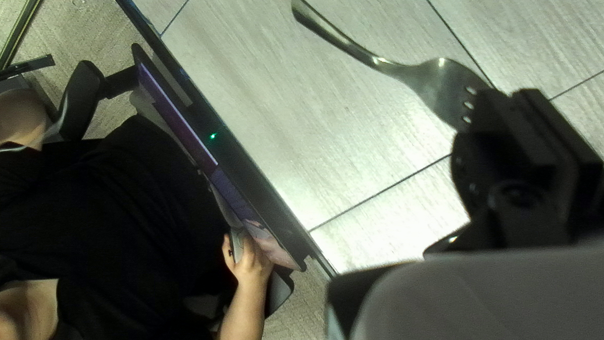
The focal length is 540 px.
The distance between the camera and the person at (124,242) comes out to 0.801 meters.
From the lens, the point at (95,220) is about 0.791 meters away.
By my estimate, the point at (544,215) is 0.115 meters from the camera.
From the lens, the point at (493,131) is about 0.141 meters away.
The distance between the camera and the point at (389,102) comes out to 0.545 meters.
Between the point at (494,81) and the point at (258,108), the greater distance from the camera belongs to the point at (258,108).
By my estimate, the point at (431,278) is 0.083 meters from the camera.
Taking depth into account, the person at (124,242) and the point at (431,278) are 0.776 meters apart.
